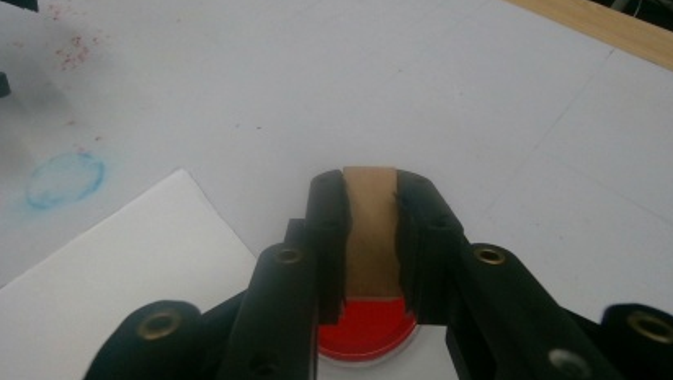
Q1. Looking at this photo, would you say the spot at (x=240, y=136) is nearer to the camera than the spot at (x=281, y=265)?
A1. no

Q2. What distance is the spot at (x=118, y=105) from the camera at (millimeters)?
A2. From the viewpoint of this photo, the spot at (x=118, y=105) is 272mm away.

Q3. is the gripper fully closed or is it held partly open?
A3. partly open, gripping something

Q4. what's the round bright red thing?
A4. looks like a red ink pad

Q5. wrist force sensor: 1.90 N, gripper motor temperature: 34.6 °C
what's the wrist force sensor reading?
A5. 1.90 N

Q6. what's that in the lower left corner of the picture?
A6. it's a plain white sheet that looks like paper.

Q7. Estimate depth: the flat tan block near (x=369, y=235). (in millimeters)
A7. The picture puts the flat tan block near (x=369, y=235) at a depth of 97mm.

